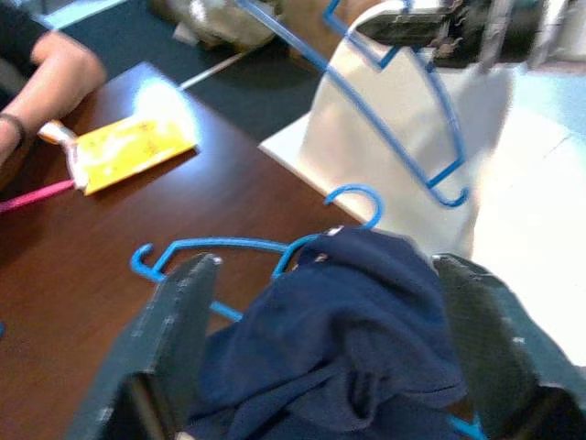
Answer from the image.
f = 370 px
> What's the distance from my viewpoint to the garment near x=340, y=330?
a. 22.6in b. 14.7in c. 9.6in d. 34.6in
c.
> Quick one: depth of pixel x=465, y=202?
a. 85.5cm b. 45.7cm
b.
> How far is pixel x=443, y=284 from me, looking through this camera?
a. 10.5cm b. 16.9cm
a.
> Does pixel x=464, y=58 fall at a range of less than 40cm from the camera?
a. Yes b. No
a.
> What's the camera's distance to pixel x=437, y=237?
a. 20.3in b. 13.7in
a.
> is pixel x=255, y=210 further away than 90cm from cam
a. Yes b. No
b.
